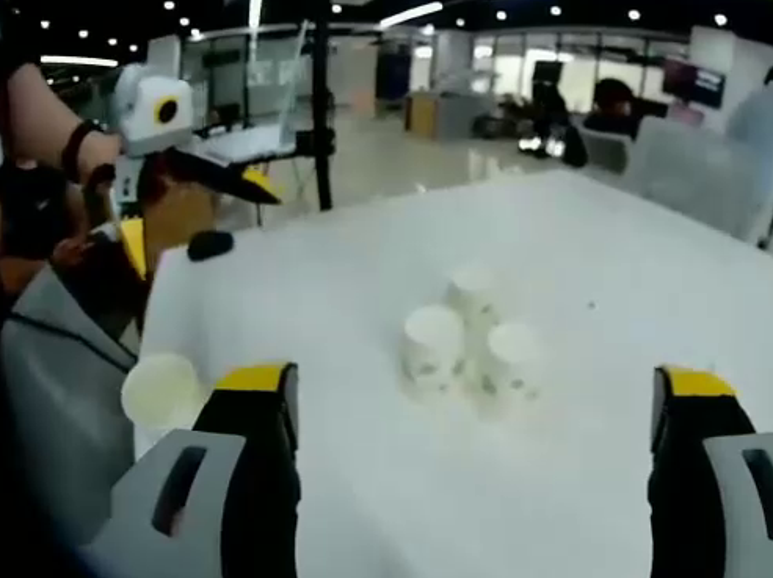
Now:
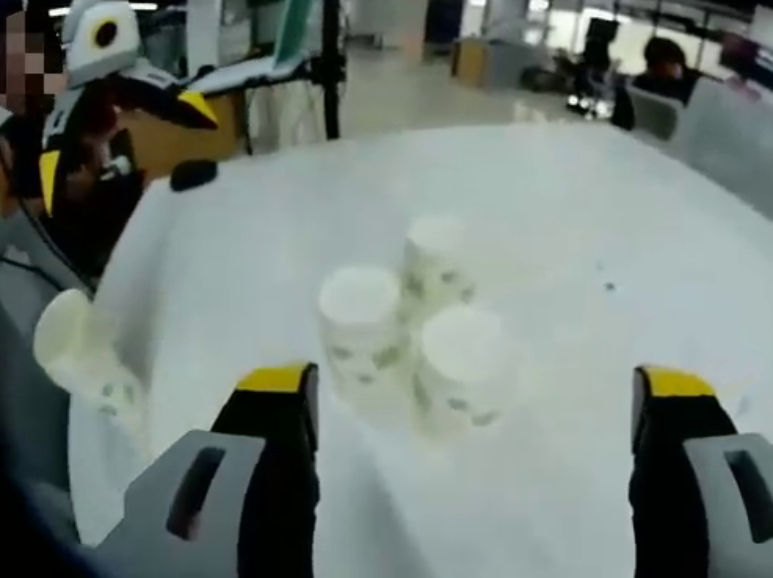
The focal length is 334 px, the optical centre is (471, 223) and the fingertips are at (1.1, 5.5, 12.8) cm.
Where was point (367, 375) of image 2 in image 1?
[446, 384]
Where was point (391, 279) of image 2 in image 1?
[454, 311]
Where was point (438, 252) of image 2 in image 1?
[475, 292]
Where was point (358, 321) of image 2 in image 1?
[440, 342]
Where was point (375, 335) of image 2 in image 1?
[453, 351]
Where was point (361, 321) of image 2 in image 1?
[443, 342]
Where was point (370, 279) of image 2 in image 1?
[441, 312]
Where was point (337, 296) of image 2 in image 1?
[420, 324]
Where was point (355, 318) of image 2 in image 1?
[437, 340]
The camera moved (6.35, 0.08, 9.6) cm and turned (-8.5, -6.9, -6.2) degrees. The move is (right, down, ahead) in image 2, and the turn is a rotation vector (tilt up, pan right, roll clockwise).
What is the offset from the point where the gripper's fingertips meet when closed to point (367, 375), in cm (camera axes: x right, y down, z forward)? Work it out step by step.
In image 1: (446, 384)
Lens distortion: large, but it has little effect on this depth
Without the rotation = (446, 384) rotated by (8.5, 6.9, 6.2) degrees = (473, 325)
Parallax in x = 473 - 367 = 106 px
Pixels from centre = 473 - 471 = 2 px
Depth = (focal length * move right - pixels from centre * move ahead) / parallax = (334 * 6.35 - 2 * 9.6) / 106 = (2120.9 - 19.2) / 106 = 2101.7 / 106 = 19.8 cm
Right of the camera ≈ -6.9 cm
Down from the camera ≈ 10.1 cm
Offset = (right, down, depth) - fingertips = (-6.9, 10.1, 19.8) - (1.1, 5.5, 12.8) = (-8.0, 4.6, 7.0) cm
Between the fingers? no
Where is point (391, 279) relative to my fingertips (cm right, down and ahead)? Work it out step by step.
In image 1: (454, 311)
Lens distortion: small
Without the rotation = (454, 311) rotated by (8.5, 6.9, 6.2) degrees = (488, 260)
Parallax in x = 488 - 391 = 97 px
Pixels from centre = 488 - 471 = 17 px
Depth = (focal length * move right - pixels from centre * move ahead) / parallax = (334 * 6.35 - 17 * 9.6) / 97 = (2120.9 - 163.2) / 97 = 1957.7 / 97 = 20.2 cm
Right of the camera ≈ -5.0 cm
Down from the camera ≈ 3.5 cm
Offset = (right, down, depth) - fingertips = (-5.0, 3.5, 20.2) - (1.1, 5.5, 12.8) = (-6.1, -2.0, 7.4) cm
Between the fingers? no
